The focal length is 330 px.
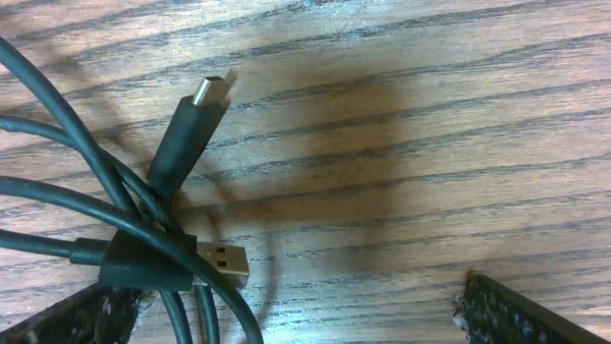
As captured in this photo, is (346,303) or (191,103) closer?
(191,103)

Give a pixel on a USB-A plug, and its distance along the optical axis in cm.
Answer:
(222, 263), 8.6 cm

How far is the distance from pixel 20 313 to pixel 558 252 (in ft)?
0.538

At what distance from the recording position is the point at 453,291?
98 mm

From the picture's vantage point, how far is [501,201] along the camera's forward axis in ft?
0.298

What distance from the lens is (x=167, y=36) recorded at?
8.3 cm

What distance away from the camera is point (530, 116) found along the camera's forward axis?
0.085m

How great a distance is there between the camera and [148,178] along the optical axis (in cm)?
8.6

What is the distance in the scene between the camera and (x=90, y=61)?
0.085 meters

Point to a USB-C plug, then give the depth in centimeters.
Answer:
(191, 116), 7.8 centimeters

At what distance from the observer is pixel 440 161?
89 mm

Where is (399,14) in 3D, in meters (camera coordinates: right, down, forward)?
(0.023, -0.039, 0.081)

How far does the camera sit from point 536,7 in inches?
3.12

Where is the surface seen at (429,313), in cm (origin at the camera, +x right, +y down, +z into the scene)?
(3.8, 4.3, 10.0)

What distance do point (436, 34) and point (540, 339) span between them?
0.071 metres

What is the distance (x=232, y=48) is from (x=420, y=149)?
0.182 feet

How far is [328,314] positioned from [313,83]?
0.068 metres

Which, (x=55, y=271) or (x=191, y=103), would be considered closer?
(x=191, y=103)
